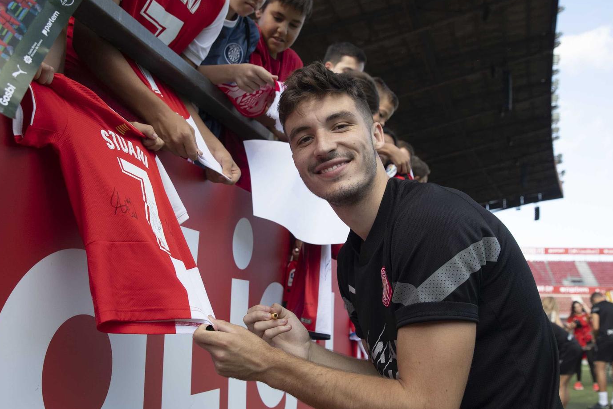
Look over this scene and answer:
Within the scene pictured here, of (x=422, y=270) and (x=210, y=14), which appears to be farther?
(x=210, y=14)

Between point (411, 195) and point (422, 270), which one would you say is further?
point (411, 195)

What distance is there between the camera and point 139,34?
141 cm

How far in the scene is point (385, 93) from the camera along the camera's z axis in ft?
11.6

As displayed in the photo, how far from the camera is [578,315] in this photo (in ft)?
35.6

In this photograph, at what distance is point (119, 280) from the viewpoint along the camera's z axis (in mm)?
1041

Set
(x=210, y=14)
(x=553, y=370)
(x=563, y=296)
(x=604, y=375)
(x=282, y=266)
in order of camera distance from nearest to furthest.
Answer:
(x=553, y=370) < (x=210, y=14) < (x=282, y=266) < (x=604, y=375) < (x=563, y=296)

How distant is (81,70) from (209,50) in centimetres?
64

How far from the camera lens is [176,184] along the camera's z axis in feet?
5.38

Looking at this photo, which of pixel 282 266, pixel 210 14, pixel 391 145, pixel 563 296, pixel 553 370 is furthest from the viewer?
pixel 563 296

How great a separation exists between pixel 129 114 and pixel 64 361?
2.43 feet

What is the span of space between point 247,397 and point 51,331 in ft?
3.29

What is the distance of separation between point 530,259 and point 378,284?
108ft

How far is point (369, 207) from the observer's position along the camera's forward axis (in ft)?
5.07

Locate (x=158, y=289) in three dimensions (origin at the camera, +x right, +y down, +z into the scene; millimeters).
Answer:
(-308, 177, 1083)

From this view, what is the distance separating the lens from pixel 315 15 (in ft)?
32.4

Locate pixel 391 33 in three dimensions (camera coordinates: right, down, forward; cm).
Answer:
(166, -336, 1057)

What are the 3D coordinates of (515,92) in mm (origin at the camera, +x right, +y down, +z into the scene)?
(5210, -2816, 13778)

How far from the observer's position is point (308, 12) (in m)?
2.65

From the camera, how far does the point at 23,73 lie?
79cm

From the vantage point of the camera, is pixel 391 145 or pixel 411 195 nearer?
pixel 411 195

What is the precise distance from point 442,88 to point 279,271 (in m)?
11.9

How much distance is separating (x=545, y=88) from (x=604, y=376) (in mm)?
8032
